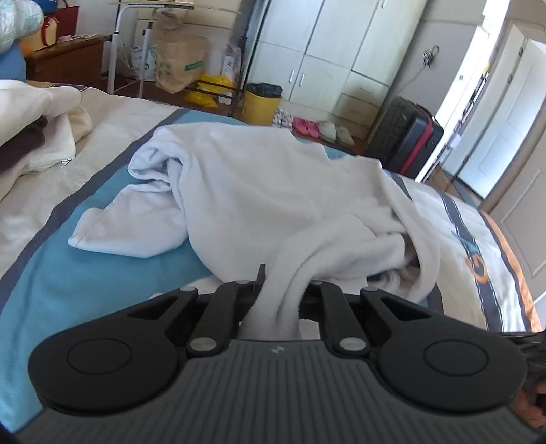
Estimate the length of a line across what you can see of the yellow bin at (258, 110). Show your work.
True size ≈ 19.9 cm
Opposite edges: (242, 106), (275, 112)
Apparent size = √((275 − 242)² + (112 − 106)²) = 34 px
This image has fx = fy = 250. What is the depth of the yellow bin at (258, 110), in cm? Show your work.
Depth = focal length × true size / apparent size = 250 × 19.9 / 34 = 146.3 cm
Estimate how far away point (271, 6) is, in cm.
125.2
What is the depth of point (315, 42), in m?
1.430
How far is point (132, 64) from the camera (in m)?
1.242
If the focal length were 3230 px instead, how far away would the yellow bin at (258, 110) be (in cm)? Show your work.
Depth = focal length × true size / apparent size = 3230 × 19.9 / 34 = 1890.5 cm
